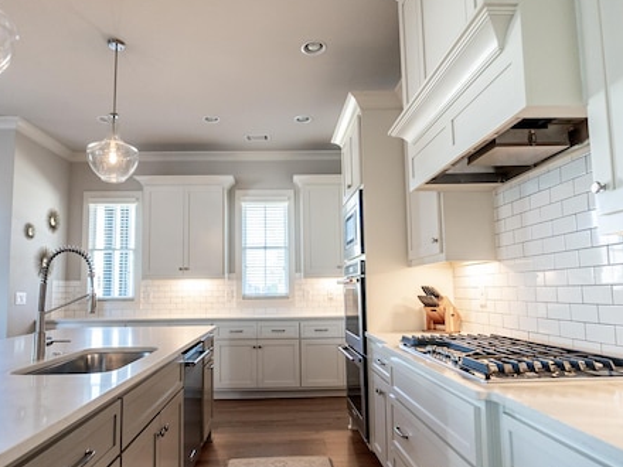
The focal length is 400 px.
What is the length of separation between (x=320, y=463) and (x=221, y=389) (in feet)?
6.13

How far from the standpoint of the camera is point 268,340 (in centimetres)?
433

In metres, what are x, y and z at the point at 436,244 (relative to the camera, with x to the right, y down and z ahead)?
(0.73, 0.07, 2.42)

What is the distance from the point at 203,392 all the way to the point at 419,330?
5.21ft

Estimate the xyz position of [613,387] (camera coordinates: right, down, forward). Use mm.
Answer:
(899, 463, 1227)

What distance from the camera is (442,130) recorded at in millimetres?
1837

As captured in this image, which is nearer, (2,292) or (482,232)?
(482,232)

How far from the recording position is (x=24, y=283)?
402 cm

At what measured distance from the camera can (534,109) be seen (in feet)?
4.16

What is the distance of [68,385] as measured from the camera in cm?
121

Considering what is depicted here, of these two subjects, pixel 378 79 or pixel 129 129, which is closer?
pixel 378 79

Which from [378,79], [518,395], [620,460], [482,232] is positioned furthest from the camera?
[378,79]

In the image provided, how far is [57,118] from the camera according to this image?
402 centimetres

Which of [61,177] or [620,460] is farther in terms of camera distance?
[61,177]

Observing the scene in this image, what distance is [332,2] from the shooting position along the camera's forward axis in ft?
8.45

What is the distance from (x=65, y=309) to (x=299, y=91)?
3.77 m

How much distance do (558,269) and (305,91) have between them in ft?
8.50

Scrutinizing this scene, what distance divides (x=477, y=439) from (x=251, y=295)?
12.8 ft

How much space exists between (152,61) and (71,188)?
8.99 feet

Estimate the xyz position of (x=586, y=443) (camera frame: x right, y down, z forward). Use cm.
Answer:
(57, 44, 84)

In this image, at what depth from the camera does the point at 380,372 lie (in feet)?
8.06

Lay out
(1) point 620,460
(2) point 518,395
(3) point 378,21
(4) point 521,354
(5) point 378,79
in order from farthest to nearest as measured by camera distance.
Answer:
(5) point 378,79 > (3) point 378,21 > (4) point 521,354 > (2) point 518,395 > (1) point 620,460

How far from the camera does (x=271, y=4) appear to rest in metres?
2.57
